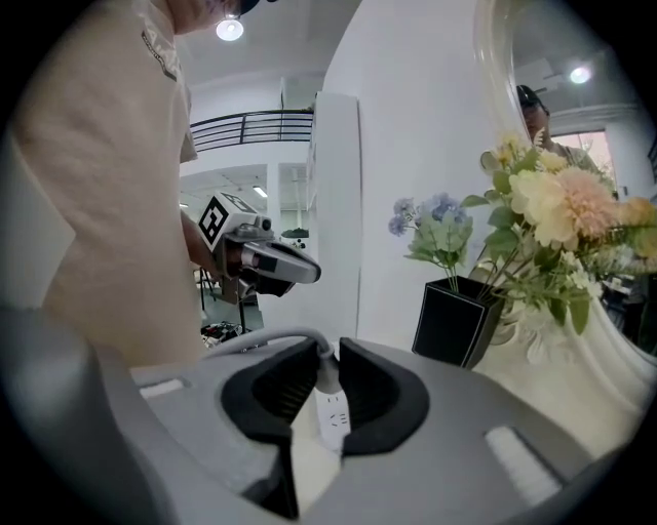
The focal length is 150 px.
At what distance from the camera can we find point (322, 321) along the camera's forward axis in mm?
964

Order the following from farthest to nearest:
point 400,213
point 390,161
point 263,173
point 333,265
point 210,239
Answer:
point 263,173, point 333,265, point 390,161, point 400,213, point 210,239

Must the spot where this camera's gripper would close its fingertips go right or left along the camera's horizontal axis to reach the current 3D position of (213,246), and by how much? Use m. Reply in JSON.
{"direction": "left", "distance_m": 0.149}

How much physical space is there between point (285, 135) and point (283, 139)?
0.465 feet

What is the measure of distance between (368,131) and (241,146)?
9.727 ft

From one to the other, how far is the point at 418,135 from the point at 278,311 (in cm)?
105.9

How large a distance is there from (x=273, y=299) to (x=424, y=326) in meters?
0.855

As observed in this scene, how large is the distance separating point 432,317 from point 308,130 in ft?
12.519

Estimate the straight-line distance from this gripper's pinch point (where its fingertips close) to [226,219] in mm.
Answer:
177

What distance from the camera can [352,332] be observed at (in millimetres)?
1017

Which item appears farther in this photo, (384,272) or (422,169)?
(384,272)

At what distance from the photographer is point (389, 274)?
59.6 centimetres

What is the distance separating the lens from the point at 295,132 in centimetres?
263.8

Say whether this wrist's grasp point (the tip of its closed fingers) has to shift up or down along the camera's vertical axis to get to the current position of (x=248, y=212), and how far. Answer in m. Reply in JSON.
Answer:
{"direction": "up", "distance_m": 0.126}

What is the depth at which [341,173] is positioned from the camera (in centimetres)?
78.9

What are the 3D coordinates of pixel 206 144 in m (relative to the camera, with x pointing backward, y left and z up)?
(-2.199, 2.478, 2.377)

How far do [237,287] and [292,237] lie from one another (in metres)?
1.896

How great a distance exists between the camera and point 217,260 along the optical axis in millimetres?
181

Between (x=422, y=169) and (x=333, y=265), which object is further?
(x=333, y=265)

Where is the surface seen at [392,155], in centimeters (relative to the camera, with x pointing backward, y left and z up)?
(-49.6, -23.9, 40.0)

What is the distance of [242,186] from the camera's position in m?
3.247

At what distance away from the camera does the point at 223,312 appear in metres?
2.583

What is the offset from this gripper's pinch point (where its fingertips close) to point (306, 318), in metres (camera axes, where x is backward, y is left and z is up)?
(-0.839, 0.138, -0.311)

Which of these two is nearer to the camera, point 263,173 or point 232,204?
point 232,204

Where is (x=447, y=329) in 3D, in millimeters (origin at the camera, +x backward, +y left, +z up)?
(-159, -149, -87)

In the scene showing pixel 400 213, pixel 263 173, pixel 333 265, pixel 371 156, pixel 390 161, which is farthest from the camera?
pixel 263 173

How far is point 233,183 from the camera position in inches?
121.01
